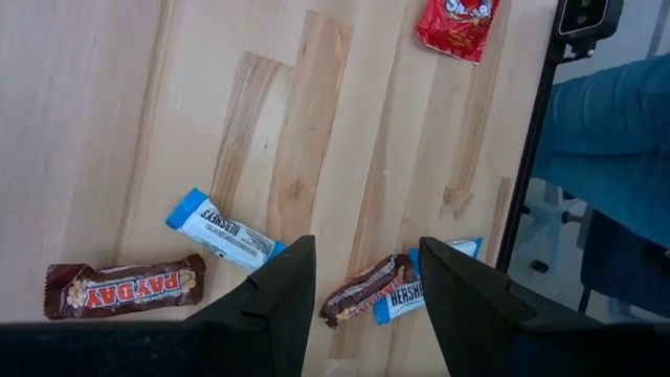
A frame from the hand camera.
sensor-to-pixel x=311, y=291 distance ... 9.3 cm
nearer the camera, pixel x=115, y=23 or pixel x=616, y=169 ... Pixel x=115, y=23
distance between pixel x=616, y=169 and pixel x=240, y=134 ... 75.3 cm
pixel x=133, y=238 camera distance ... 24.5 cm
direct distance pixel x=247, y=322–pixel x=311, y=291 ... 3.7 cm
